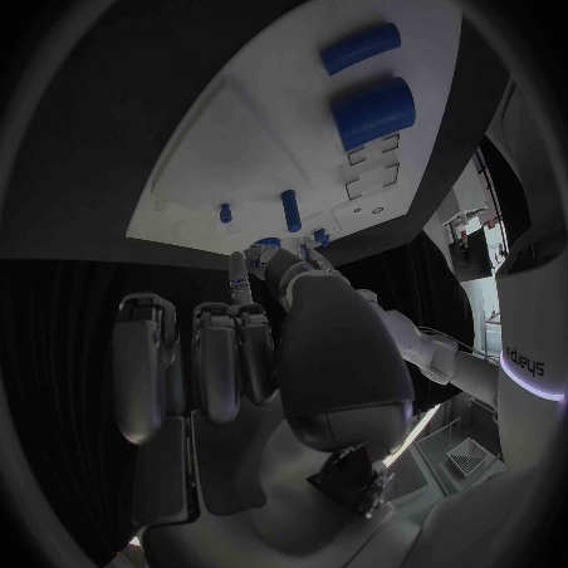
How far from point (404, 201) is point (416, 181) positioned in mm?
64

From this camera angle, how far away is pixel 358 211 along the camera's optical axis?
0.280m

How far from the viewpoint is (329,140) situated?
0.139 metres

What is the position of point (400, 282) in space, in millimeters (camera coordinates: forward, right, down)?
(1257, 991, -19)

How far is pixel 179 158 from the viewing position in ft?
0.333

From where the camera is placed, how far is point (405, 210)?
1.034ft

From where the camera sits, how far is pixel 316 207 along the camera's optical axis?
0.822 feet

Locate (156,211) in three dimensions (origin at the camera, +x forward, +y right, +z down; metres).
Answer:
(0.158, -0.148, -0.069)

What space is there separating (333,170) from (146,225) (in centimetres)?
24.1

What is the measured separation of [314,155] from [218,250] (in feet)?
0.754

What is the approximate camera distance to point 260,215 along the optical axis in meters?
0.223

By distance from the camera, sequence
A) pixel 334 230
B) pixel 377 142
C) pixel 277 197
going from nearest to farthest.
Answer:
pixel 377 142
pixel 277 197
pixel 334 230

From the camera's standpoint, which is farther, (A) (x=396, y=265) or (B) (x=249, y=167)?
(A) (x=396, y=265)

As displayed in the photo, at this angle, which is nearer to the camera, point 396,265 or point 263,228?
point 263,228

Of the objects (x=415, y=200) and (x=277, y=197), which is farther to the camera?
(x=415, y=200)

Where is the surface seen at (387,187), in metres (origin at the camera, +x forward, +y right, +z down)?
(0.219, 0.160, -0.119)

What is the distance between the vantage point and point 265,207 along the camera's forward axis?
20.7cm

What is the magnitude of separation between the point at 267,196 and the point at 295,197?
37mm

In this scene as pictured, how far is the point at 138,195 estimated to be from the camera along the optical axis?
133 millimetres

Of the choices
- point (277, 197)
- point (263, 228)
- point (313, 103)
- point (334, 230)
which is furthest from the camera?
point (334, 230)

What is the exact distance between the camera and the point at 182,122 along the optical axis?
89 mm

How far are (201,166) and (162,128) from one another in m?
0.042
